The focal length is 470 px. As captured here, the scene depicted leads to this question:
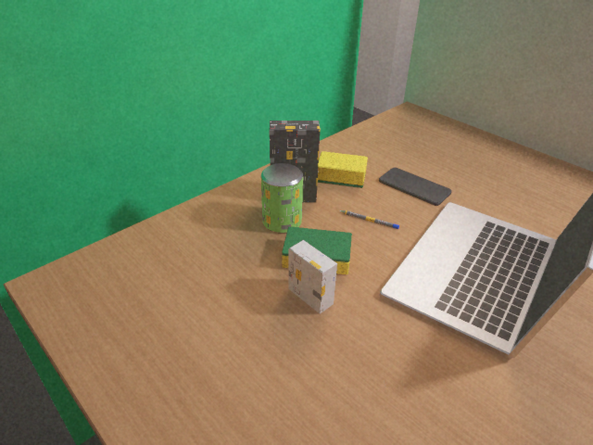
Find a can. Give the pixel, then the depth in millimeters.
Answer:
(282, 197), 820 millimeters

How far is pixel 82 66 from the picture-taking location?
2.938 ft

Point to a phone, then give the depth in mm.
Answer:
[415, 186], 990 mm

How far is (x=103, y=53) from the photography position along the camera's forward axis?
91.2 centimetres

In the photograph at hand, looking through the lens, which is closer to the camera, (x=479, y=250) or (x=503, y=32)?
(x=479, y=250)

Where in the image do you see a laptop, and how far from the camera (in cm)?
[492,276], 77.4 cm

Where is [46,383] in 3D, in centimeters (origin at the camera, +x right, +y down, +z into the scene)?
(-62.6, 40.3, 118.8)

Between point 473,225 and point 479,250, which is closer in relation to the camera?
point 479,250

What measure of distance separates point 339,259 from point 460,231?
0.255 m

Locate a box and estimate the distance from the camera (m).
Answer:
(311, 276), 0.694 m

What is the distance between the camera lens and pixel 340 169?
38.62 inches

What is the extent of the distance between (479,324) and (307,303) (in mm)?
256

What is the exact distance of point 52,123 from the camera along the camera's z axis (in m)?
0.906

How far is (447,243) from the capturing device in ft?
2.759

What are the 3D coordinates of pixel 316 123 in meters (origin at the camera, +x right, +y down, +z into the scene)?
(0.037, -0.182, 0.875)

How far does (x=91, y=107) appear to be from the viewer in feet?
3.096

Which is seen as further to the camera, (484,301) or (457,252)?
(457,252)

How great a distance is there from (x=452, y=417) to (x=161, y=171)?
83.3 cm

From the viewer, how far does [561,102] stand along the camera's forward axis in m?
1.054

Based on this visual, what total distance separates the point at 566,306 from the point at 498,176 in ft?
1.245

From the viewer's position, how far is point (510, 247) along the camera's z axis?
2.729ft
